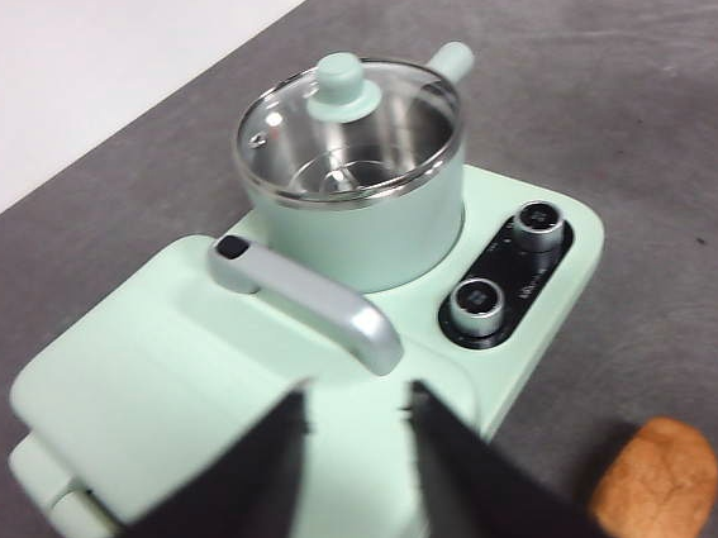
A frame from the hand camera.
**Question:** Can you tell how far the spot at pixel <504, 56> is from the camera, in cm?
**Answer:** 68.3cm

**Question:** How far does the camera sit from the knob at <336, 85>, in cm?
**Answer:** 35.7cm

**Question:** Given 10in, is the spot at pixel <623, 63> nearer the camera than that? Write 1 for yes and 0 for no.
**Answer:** 0

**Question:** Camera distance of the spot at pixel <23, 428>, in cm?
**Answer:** 44.1cm

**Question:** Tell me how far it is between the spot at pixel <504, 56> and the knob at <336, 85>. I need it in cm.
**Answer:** 40.0cm

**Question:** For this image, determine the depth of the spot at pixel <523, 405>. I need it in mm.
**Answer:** 387mm

